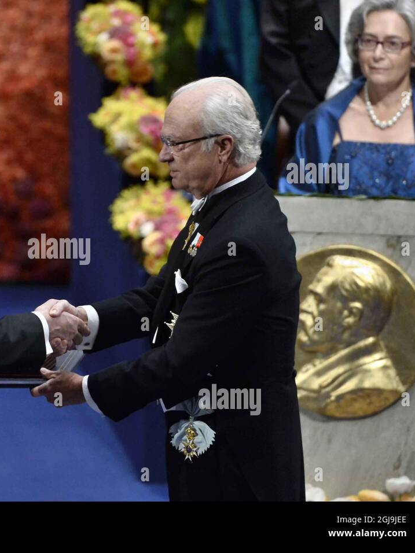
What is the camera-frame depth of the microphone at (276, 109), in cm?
1017.2
